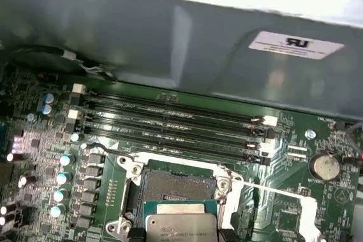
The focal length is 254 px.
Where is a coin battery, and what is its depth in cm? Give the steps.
Position in the image: (324, 164)
Endpoints: (318, 178), (331, 153)
Size in pixels = √((331 − 318)² + (178 − 153)²) = 28 px
True size ≈ 2.1 cm
Depth = focal length × true size / size in pixels = 254 × 2.1 / 28 = 19.1 cm
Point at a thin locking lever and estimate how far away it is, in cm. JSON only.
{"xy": [277, 191], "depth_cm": 20.2}
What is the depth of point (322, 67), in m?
0.11
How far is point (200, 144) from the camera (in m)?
0.20
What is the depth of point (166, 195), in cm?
20.1
